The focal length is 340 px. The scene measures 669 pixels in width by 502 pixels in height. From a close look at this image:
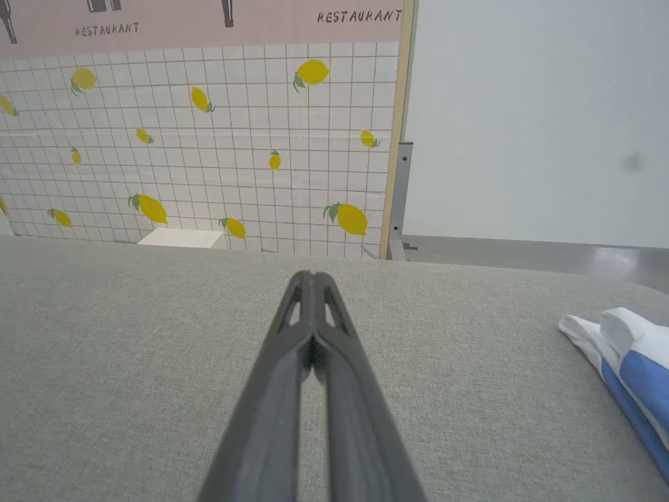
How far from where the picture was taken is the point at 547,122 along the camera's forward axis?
93.9 centimetres

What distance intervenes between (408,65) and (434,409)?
28.98 inches

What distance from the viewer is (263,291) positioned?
35.6 centimetres

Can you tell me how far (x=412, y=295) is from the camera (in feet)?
1.202

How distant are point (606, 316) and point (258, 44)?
0.804 meters

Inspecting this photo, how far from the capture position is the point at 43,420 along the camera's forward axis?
213 millimetres

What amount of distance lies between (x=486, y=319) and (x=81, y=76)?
1073 mm

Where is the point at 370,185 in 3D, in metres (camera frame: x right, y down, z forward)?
(0.091, -0.167, 0.893)

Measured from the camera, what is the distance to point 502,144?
97.5cm

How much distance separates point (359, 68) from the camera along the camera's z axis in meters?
0.770

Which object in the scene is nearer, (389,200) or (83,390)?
(83,390)

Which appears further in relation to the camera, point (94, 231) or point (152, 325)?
point (94, 231)

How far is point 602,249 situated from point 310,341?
1.299 meters

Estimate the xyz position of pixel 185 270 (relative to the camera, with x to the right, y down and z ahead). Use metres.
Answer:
(-0.177, 0.023, 0.395)

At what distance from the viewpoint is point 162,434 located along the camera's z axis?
212mm

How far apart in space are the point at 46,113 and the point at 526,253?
1.480 meters

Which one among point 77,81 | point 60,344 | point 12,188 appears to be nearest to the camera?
point 60,344

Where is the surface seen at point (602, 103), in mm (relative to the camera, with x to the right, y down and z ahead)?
(671, -370, 906)

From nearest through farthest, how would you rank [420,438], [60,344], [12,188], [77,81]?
1. [420,438]
2. [60,344]
3. [77,81]
4. [12,188]

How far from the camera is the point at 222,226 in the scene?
99.5 centimetres

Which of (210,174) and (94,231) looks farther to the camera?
(94,231)

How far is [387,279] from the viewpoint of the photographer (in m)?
0.396

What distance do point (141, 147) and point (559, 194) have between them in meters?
1.183
